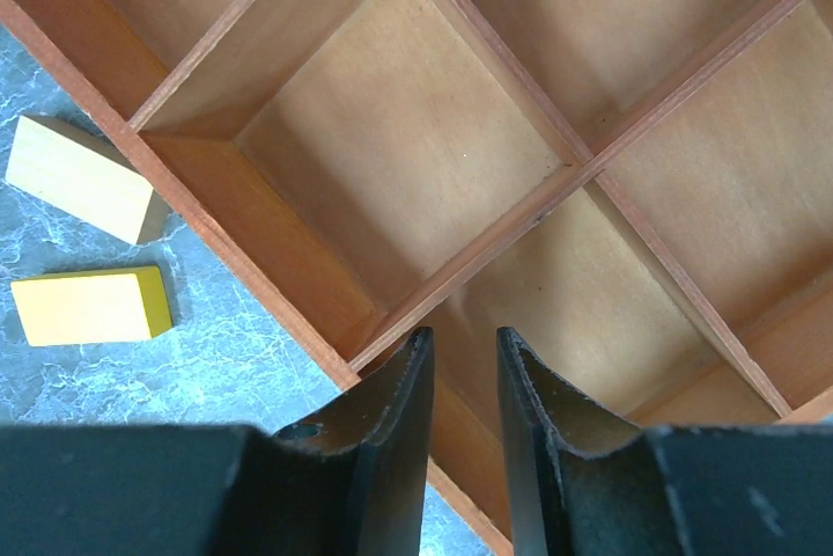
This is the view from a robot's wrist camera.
### Hey, can you tell me if the yellow block at (93, 305) is narrower than 0.06 m? Answer yes or no.
Yes.

### Does the paler block at (86, 181) have to shift right or left so it's in the horizontal middle of the photo?
Right.

### Up or down: where is the yellow block at (93, 305) in the image relative to the paler block at (86, 181)?
Down.

